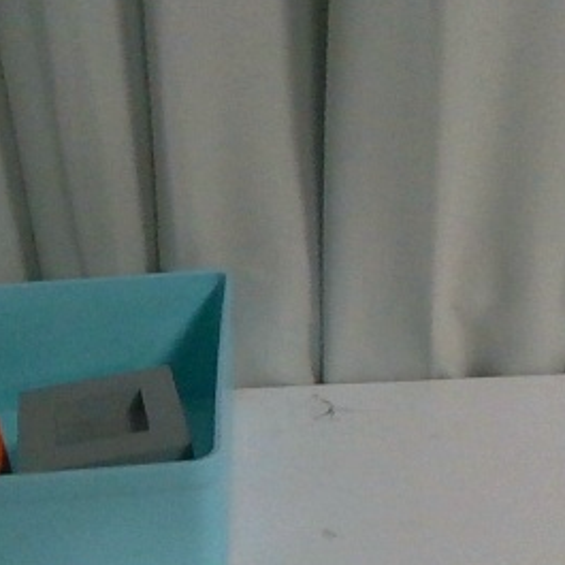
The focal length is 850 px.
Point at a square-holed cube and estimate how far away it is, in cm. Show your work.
Location: (126, 416)
Edges: (20, 429), (185, 411)
Apparent size = √((185 - 20)² + (429 - 411)²) = 166 px
Actual size ≈ 9.1 cm
Depth = focal length · actual size / apparent size = 850 · 9.1 / 166 = 46.6 cm
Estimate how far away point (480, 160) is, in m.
0.56
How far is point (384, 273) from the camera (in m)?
0.60
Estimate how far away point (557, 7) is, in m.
0.52
